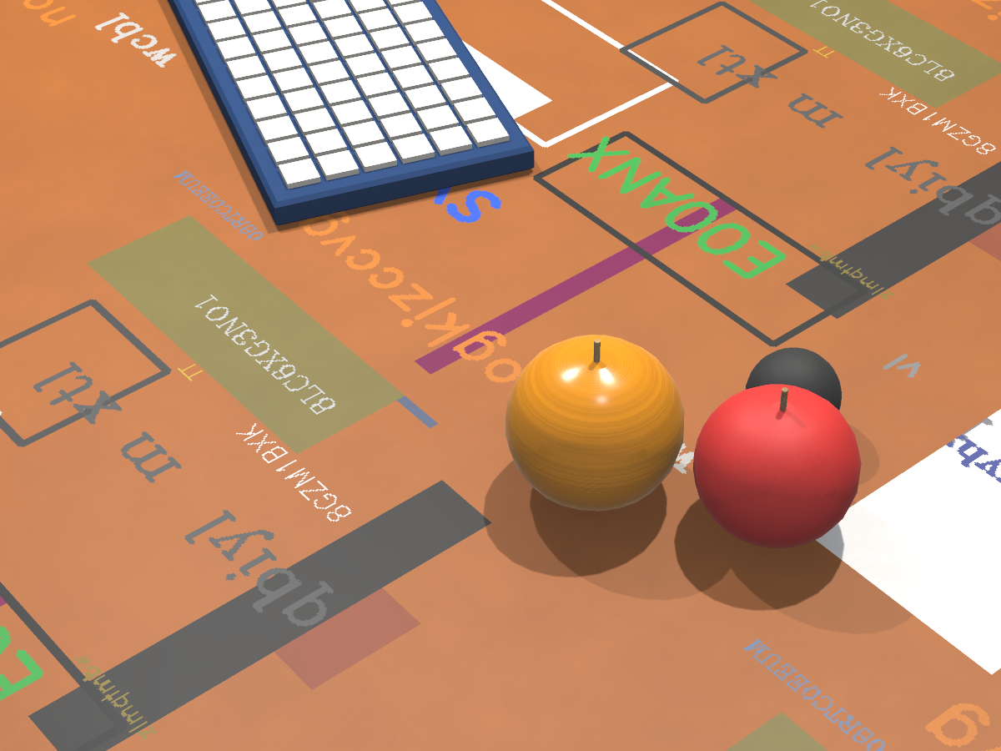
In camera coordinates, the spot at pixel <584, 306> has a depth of ninety-eight centimetres.
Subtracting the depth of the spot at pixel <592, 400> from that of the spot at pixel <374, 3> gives thirty centimetres.
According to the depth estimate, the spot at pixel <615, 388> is eighty-four centimetres from the camera.
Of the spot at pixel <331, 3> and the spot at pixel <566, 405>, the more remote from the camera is the spot at pixel <331, 3>.
